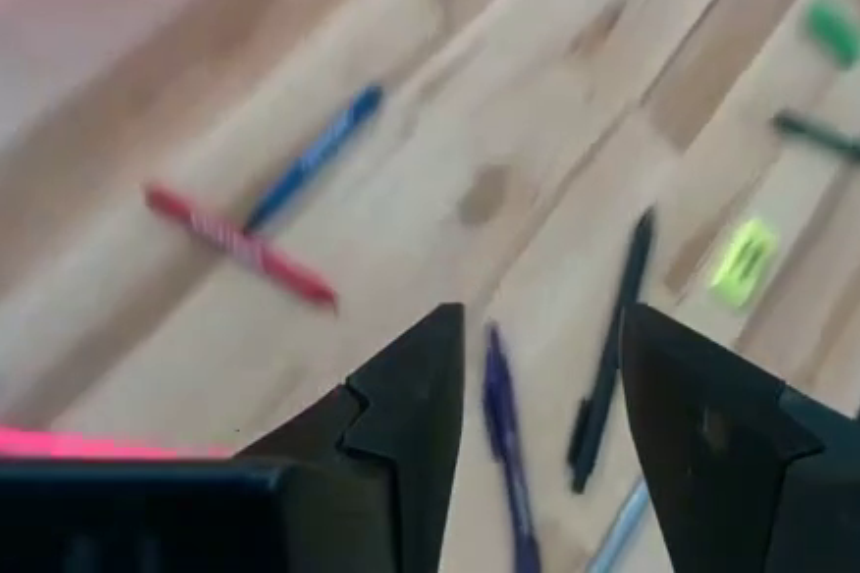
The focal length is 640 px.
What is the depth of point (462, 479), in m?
0.28
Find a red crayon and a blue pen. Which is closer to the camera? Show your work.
Red crayon: pixel (218, 232), depth ≈ 26.3 cm
Blue pen: pixel (366, 103), depth ≈ 29.2 cm
Compare the depths: 26.3 < 29.2
Answer: red crayon
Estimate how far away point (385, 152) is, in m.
0.29
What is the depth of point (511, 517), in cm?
29.0
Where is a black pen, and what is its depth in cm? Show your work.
Location: (593, 409)
Opposite edges: (573, 488), (644, 215)
Span in the image = √((644 - 573)² + (488 - 215)²) = 282 px
True span ≈ 14.2 cm
Depth = focal length × true span / span in the image = 640 × 14.2 / 282 = 32.2 cm
